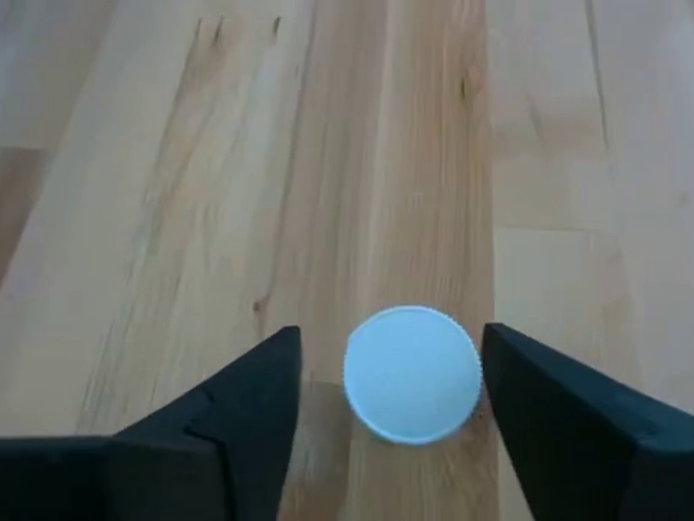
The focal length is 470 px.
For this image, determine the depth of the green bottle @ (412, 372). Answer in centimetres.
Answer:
~8.9 cm
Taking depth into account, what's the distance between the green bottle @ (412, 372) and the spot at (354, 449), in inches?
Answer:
~2.5 in
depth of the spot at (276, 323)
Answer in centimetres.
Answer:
~15.9 cm
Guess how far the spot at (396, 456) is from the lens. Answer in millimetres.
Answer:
~139 mm
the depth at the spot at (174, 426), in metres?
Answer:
~0.061 m
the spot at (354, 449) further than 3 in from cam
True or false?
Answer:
true
